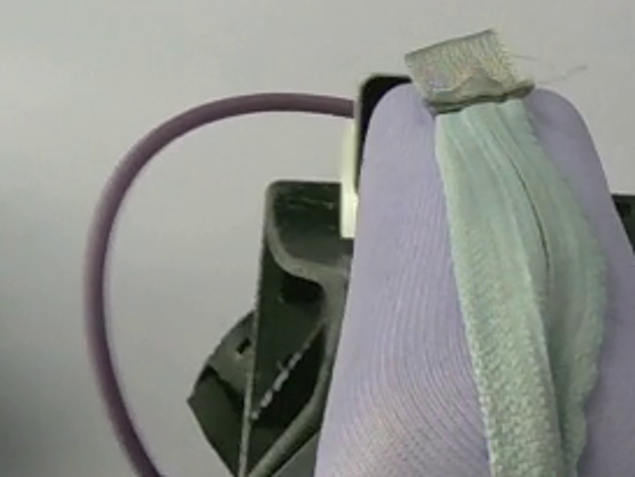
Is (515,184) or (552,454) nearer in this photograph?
(552,454)

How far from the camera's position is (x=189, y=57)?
0.788 metres

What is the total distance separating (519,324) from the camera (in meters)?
0.093

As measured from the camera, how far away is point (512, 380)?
8.9 centimetres

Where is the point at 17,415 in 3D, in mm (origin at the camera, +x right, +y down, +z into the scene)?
(-224, 137, 818)

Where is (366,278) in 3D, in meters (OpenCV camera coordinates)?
(0.005, 0.004, 0.107)

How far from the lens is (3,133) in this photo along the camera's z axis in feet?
2.643

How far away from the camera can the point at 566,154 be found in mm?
115

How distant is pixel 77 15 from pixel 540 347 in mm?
749

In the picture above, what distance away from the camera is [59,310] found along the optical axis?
2.656 feet

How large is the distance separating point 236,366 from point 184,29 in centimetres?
47.8

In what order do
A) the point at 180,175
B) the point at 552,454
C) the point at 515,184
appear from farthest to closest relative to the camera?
the point at 180,175 → the point at 515,184 → the point at 552,454

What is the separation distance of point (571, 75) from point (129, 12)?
33.2cm

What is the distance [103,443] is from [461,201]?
2.454 ft

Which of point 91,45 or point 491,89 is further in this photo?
point 91,45

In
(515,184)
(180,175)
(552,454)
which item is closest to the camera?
(552,454)

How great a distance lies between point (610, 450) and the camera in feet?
0.292

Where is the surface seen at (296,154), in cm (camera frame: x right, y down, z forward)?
(-1.2, -6.2, 77.9)

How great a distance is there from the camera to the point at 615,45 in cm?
75.6

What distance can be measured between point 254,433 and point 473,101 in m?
0.153

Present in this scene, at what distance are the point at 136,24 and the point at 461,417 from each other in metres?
0.738

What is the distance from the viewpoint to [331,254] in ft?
0.853

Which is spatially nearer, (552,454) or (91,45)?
(552,454)
